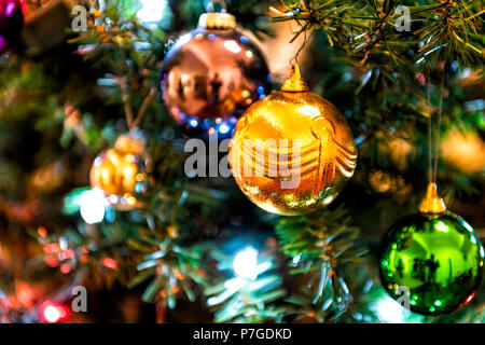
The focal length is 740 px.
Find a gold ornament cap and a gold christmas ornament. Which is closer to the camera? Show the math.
Gold ornament cap: pixel (217, 21), depth ≈ 37.6 cm
Gold christmas ornament: pixel (292, 150), depth ≈ 32.7 cm
Comparison: 32.7 < 37.6
Closer: gold christmas ornament
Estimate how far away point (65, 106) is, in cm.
47.9
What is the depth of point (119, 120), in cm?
48.9
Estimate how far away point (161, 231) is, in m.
0.44
